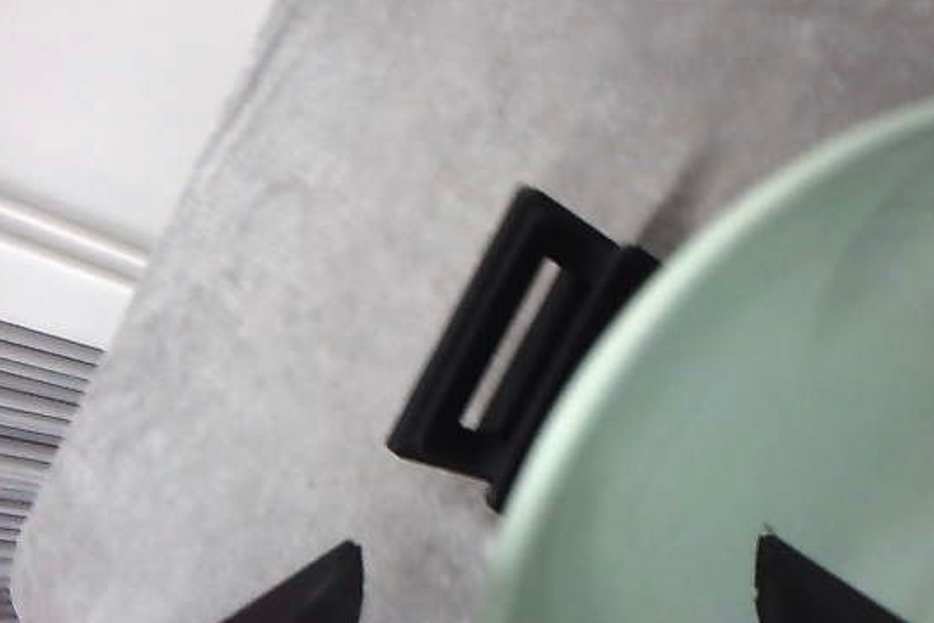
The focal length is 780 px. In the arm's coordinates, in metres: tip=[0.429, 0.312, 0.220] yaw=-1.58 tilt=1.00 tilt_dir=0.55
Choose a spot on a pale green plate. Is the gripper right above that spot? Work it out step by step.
Pale green plate: pixel (858, 369)
Going straight down, the gripper lands at: (561, 565)
Error right in the image ≈ 0.035 m
Error up in the image ≈ 0.041 m
Image right, in the arm's axes = (cos(yaw), sin(yaw)) = (cos(-1.58), sin(-1.58)) = (-0.009, -1.000)
Image up, in the arm's axes = (-sin(yaw), cos(yaw)) = (1.000, -0.009)
Move = error right * image right + error up * image up = 0.035 * (-0.009, -1.000) + 0.041 * (1.000, -0.009) = (0.041, -0.035) m
Target = tip + move = (0.429, 0.312) + (0.041, -0.035) = (0.470, 0.277) m
Distance to move = sqrt(0.041^2 + (-0.035)^2) = 0.054 m
Lined up (within 0.02 m)? 0.054 >= 0.02, so no
